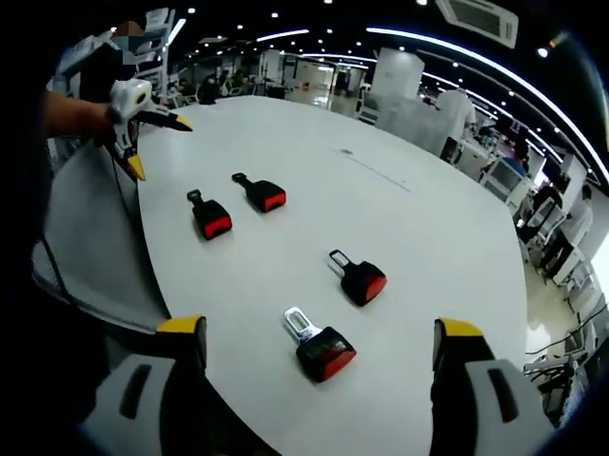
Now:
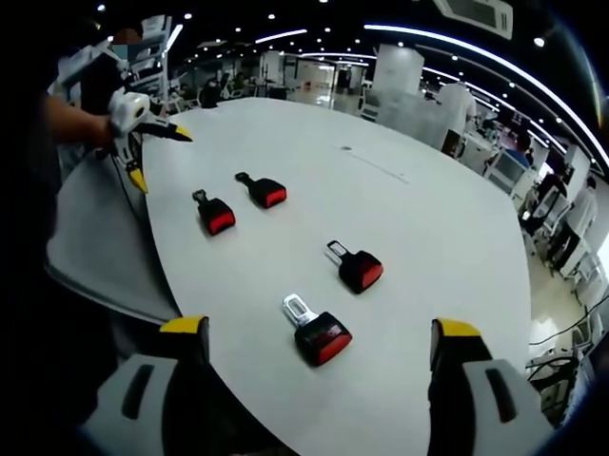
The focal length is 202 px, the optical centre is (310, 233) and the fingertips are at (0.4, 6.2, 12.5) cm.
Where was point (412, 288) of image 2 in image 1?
[414, 300]
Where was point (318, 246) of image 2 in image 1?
[319, 255]
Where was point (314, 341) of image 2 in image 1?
[317, 357]
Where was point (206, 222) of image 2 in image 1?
[201, 226]
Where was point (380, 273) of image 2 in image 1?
[383, 284]
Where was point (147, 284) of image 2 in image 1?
[137, 290]
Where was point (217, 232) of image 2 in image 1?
[212, 236]
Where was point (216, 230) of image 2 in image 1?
[211, 234]
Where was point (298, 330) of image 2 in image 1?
[300, 345]
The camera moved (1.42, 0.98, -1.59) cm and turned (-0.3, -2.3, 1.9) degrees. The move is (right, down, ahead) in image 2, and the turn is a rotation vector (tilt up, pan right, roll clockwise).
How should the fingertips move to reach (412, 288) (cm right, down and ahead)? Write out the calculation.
Same point in image 1: (414, 300)
Lens distortion: too large to triangulate
Estimated depth ≈ 26.5 cm
Right of the camera ≈ 15.1 cm
Down from the camera ≈ 8.2 cm
From the fingertips = (right, down, depth) − fingertips = (15.1, 8.2, 26.5) − (0.4, 6.2, 12.5) = (14.7, 2.0, 14.0) cm
Between the fingers? no
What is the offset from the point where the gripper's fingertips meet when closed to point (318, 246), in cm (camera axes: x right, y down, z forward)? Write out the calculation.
Same point in image 1: (319, 255)
Lens distortion: small
Corrected for the turn = (319, 255) rotated by (0.3, 2.3, -1.9) degrees = (328, 254)
Disparity in x = 328 − 318 = 10 px
Pixels from centre = 328 − 310 = 18 px
Depth = (focal length × move right − pixels from centre × move ahead) / disparity = (202 × 1.42 − 18 × (-1.59)) / 10 = (286.84 − (-28.62)) / 10 = 315.46 / 10 = 31.5 cm
Right of the camera = (x − centre x) × depth / focal length = (318 − 310) × 31.5 / 202 = 1.2 cm
Down from the camera = (y − centre y) × depth / focal length = (246 − 233) × 31.5 / 202 = 2.0 cm
From the fingertips = (right, down, depth) − fingertips = (1.2, 2.0, 31.5) − (0.4, 6.2, 12.5) = (0.8, -4.2, 19.0) cm
Between the fingers? no
